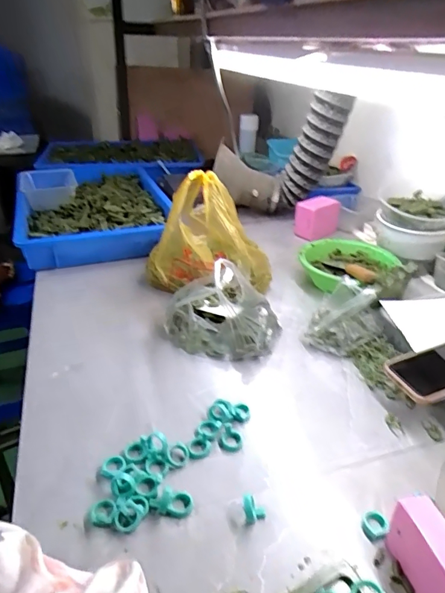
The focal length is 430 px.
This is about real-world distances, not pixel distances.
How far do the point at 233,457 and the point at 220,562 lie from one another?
5.06 inches

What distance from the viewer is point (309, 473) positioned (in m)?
0.518

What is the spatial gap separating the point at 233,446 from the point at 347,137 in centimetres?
96.2

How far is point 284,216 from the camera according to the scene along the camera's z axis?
4.075 feet

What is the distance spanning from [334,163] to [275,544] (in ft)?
3.578

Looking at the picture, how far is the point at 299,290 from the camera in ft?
2.942

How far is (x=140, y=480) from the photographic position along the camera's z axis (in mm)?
501

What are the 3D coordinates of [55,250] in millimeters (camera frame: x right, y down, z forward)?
(-363, -101, 944)

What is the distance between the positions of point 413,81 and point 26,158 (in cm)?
166.1

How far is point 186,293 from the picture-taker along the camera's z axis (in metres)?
0.724

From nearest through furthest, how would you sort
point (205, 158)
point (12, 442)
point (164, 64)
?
point (12, 442)
point (205, 158)
point (164, 64)

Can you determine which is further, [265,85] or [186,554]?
[265,85]

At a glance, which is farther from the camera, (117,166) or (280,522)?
(117,166)

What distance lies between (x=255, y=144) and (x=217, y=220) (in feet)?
3.617

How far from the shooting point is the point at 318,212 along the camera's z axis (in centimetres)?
112.9

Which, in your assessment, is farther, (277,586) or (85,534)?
(85,534)

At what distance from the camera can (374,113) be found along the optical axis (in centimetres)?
112.3

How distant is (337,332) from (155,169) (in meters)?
1.018

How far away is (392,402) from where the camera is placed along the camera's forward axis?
632 millimetres

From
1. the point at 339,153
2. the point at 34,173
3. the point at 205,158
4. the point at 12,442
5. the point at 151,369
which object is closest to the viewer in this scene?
the point at 151,369

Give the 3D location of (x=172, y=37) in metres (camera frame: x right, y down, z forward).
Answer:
(-0.191, -0.997, 1.654)

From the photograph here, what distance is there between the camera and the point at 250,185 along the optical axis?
1.218m

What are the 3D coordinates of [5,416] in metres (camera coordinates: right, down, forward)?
(-0.686, 0.377, 1.375)
